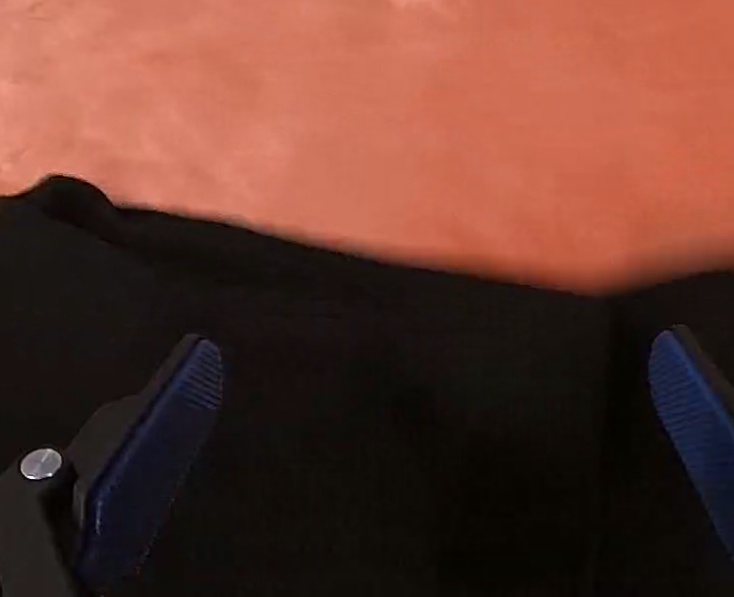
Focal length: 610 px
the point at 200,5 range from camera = 37cm
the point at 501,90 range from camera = 28cm
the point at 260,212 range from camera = 29cm
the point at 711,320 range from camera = 20cm
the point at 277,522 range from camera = 21cm
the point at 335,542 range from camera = 21cm
